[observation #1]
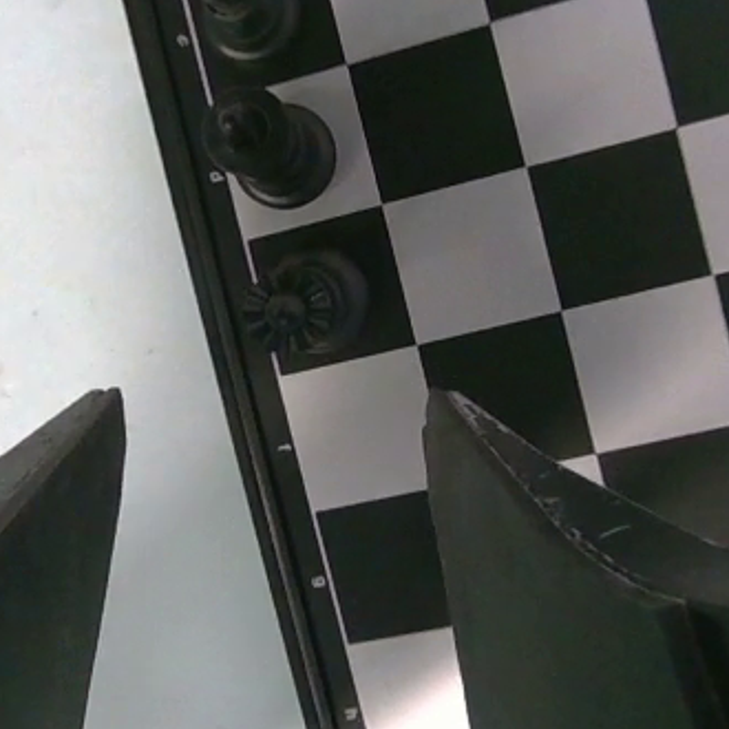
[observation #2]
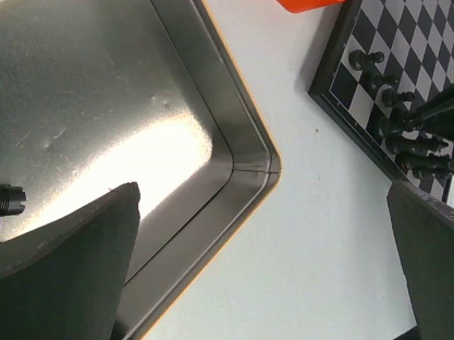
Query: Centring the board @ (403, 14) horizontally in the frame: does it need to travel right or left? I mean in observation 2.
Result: Left
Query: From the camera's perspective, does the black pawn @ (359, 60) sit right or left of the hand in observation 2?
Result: Right
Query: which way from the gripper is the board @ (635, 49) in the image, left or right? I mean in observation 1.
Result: Right
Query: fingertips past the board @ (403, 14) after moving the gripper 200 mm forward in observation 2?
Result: No
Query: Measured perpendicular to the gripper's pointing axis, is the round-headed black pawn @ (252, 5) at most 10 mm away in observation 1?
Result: No
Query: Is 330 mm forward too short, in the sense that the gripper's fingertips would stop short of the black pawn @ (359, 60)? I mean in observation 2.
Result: No
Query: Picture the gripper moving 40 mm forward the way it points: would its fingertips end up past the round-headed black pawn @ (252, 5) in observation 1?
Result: No
